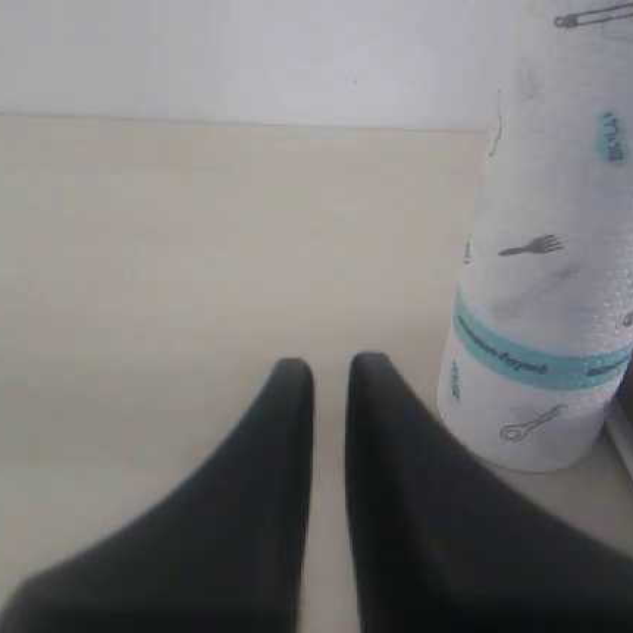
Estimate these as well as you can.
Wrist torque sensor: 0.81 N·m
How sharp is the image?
The image is somewhat soft and hazy, with the gripper fingers out of focus.
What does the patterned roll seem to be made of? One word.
Paper
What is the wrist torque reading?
0.81 N·m
distance left right from fingers to the paper towel roll located at (583, 193), in centimeters? Tell me briefly.
Estimate: 8.9 centimeters to the right.
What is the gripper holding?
Nothing
